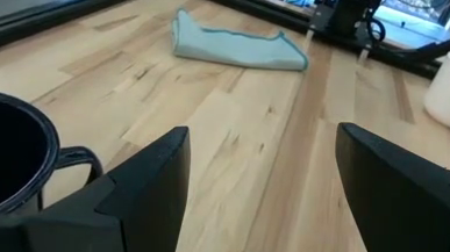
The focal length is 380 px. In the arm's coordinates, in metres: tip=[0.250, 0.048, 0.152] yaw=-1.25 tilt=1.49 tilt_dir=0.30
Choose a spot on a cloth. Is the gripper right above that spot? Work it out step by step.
Cloth: pixel (212, 44)
Going straight down, the gripper lands: below the image
Gap right in the image ≈ 0.002 m
Gap up in the image ≈ 0.415 m
Image right, in the arm's axes = (cos(yaw), sin(yaw)) = (cos(-1.25), sin(-1.25)) = (0.315, -0.949)
Image up, in the arm's axes = (-sin(yaw), cos(yaw)) = (0.949, 0.315)
Move = gap right × image right + gap up × image up = 0.002 × (0.315, -0.949) + 0.415 × (0.949, 0.315) = (0.394, 0.129) m
Goal = tip + move = (0.250, 0.048) + (0.394, 0.129) = (0.644, 0.177) m
Length of the move = √(0.394² + 0.129²) = 0.415 m
Lined up (within 0.02 m)? 0.415 ≥ 0.02, so no
